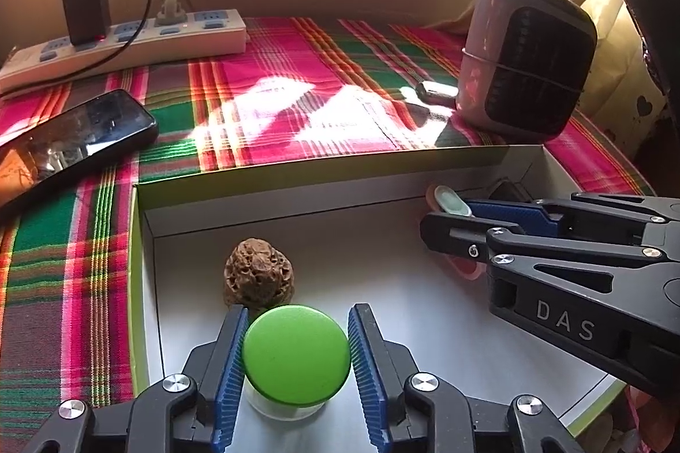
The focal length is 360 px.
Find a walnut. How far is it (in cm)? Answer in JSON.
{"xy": [257, 270], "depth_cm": 12.3}
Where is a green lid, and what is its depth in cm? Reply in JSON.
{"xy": [296, 351], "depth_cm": 10.1}
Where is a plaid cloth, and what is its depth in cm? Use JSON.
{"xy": [23, 356], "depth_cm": 11.3}
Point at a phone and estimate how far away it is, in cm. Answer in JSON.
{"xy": [107, 127], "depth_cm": 19.9}
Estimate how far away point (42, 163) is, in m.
0.17
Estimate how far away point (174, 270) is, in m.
0.15
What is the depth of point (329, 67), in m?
0.30
